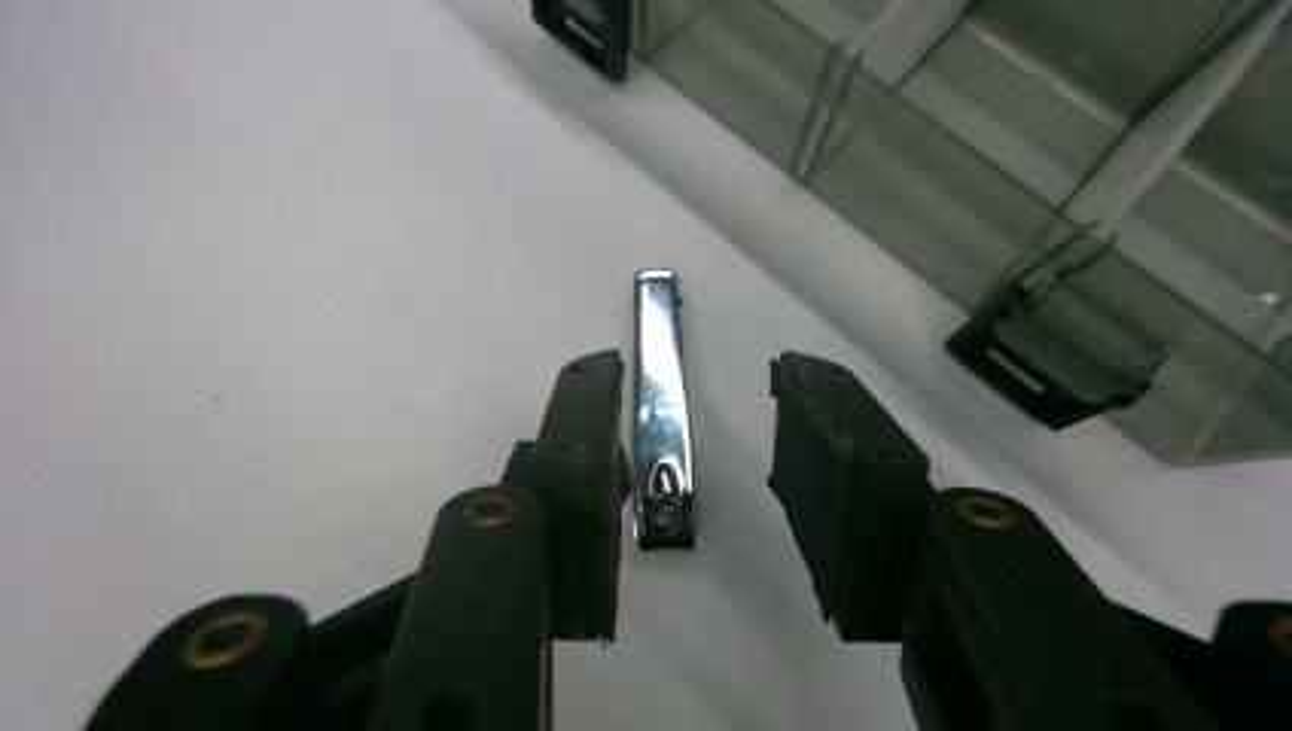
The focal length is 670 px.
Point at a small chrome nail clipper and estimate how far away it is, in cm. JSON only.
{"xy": [659, 403], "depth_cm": 12.3}
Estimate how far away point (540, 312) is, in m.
0.14
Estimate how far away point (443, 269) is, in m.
0.14
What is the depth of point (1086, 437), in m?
0.13
